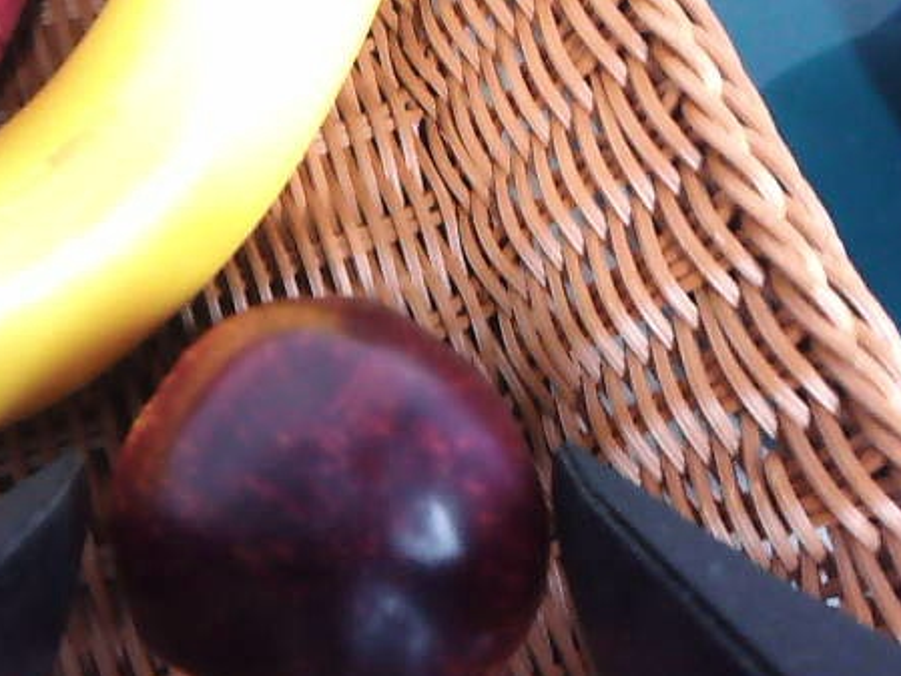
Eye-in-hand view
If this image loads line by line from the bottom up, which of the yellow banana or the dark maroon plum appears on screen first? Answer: the dark maroon plum
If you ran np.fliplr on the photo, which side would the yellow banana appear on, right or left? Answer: right
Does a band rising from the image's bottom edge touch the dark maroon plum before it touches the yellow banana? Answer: yes
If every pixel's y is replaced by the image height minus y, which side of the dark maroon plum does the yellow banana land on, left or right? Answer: left
